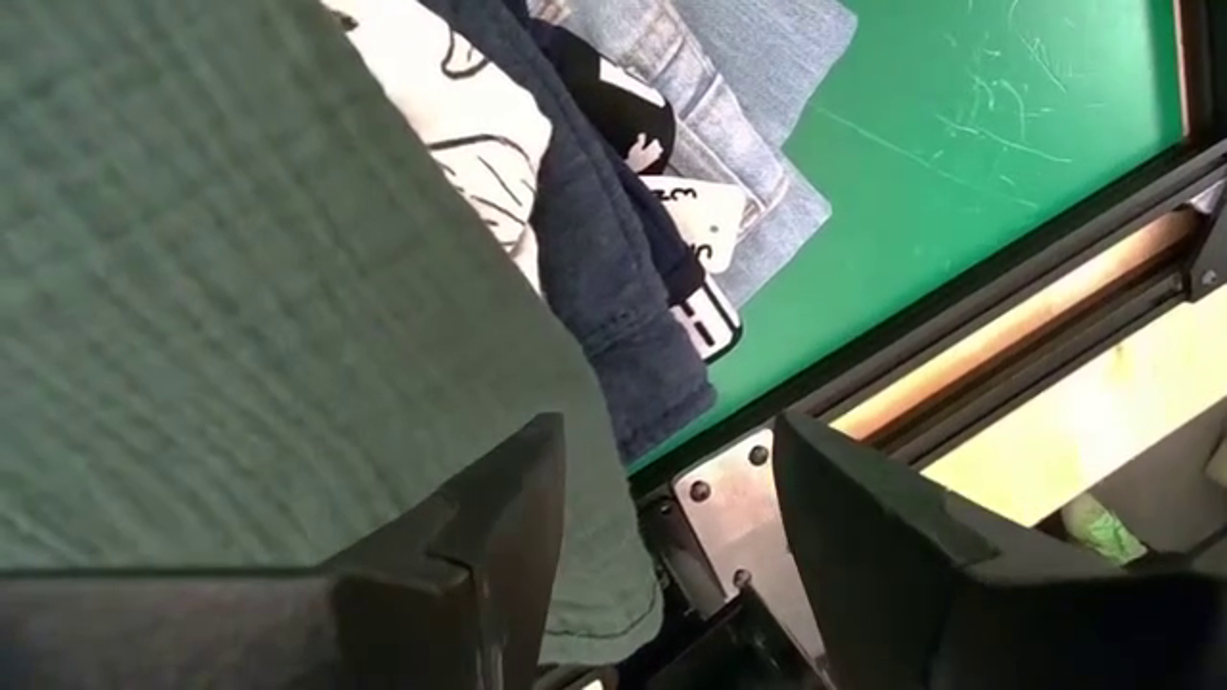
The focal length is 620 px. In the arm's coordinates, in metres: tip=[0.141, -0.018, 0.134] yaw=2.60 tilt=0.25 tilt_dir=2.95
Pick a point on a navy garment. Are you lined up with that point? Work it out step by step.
Navy garment: pixel (614, 252)
Going straight down, the gripper lands at: (592, 349)
Offset right in the image: about 0.005 m
Offset up in the image: about 0.026 m
Image right, in the arm's axes = (cos(yaw), sin(yaw)) = (cos(2.60), sin(2.60)) = (-0.857, 0.516)
Image up, in the arm's axes = (-sin(yaw), cos(yaw)) = (-0.516, -0.857)
Move = offset right * image right + offset up * image up = 0.005 * (-0.857, 0.516) + 0.026 * (-0.516, -0.857) = (-0.018, -0.020) m
Target = tip + move = (0.141, -0.018) + (-0.018, -0.020) = (0.123, -0.038) m
Length of the move = sqrt((-0.018)^2 + (-0.020)^2) = 0.027 m
Lined up (within 0.02 m)? 0.027 >= 0.02, so no
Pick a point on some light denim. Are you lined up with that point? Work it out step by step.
Light denim: pixel (739, 87)
Going straight down, the gripper lands at: (592, 349)
Offset right in the image: about 0.058 m
Offset up in the image: about 0.074 m
Image right, in the arm's axes = (cos(yaw), sin(yaw)) = (cos(2.60), sin(2.60)) = (-0.857, 0.516)
Image up, in the arm's axes = (-sin(yaw), cos(yaw)) = (-0.516, -0.857)
Move = offset right * image right + offset up * image up = 0.058 * (-0.857, 0.516) + 0.074 * (-0.516, -0.857) = (-0.088, -0.033) m
Target = tip + move = (0.141, -0.018) + (-0.088, -0.033) = (0.053, -0.051) m
Length of the move = sqrt((-0.088)^2 + (-0.033)^2) = 0.094 m
Lined up (within 0.02 m)? 0.094 >= 0.02, so no
